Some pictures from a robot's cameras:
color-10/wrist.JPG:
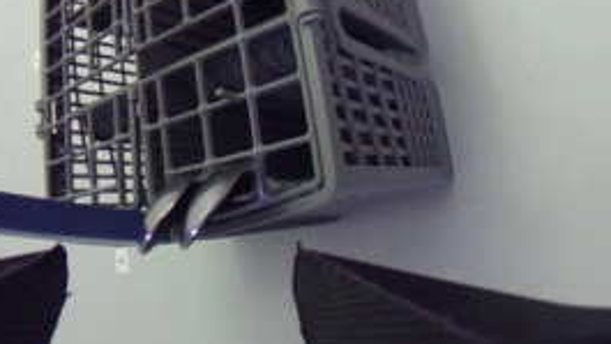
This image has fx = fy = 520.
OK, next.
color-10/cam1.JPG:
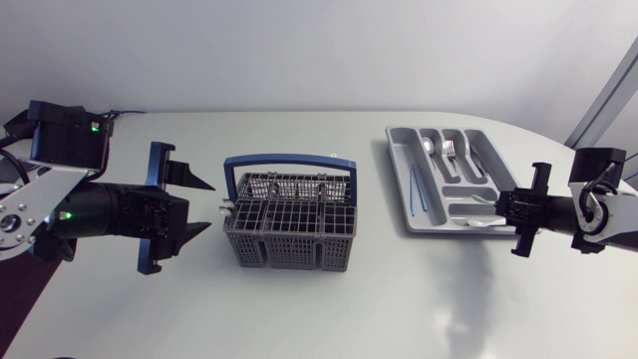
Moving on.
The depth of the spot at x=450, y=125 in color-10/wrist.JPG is 0.239m.
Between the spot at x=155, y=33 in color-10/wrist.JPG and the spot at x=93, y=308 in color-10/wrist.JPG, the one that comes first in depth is the spot at x=155, y=33 in color-10/wrist.JPG.
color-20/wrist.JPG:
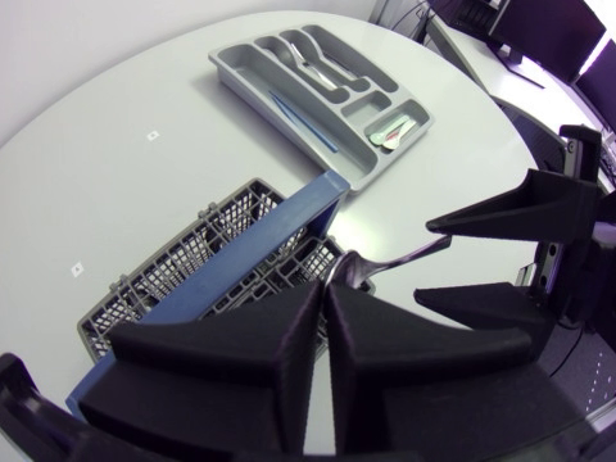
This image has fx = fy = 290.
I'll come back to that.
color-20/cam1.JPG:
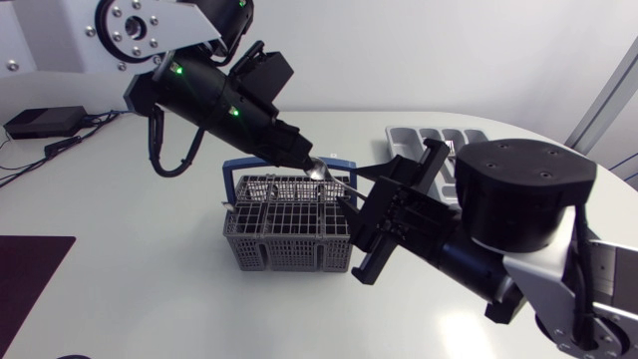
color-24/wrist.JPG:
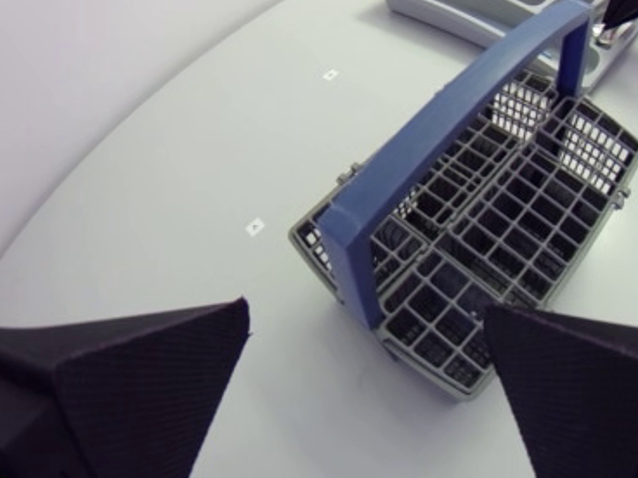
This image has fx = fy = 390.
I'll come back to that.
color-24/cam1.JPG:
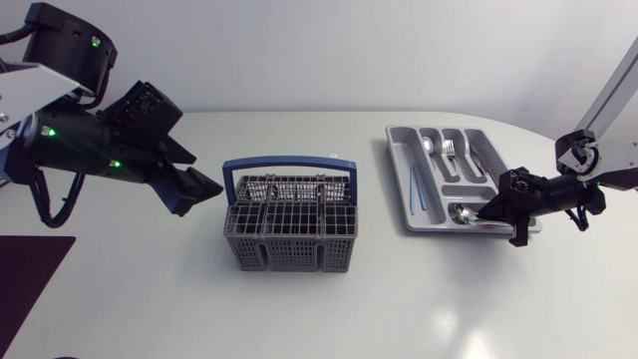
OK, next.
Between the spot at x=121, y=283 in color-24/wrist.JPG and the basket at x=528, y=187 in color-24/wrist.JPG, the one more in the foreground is the basket at x=528, y=187 in color-24/wrist.JPG.
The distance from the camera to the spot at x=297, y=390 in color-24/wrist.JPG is 0.320m.
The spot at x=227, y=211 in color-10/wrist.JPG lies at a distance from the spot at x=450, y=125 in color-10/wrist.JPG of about 0.129m.
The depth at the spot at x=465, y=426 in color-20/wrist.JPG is 0.028m.
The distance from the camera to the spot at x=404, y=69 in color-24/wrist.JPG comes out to 0.459m.
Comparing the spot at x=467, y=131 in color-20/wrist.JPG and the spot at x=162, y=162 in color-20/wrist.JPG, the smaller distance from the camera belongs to the spot at x=162, y=162 in color-20/wrist.JPG.
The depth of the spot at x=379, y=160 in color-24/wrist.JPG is 0.140m.
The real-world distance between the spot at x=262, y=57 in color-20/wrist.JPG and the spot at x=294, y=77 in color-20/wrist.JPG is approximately 0.084m.
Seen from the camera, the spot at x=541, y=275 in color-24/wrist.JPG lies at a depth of 0.190m.
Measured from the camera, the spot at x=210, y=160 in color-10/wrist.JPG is 0.158m away.
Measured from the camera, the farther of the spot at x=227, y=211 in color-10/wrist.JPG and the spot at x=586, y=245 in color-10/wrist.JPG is the spot at x=586, y=245 in color-10/wrist.JPG.
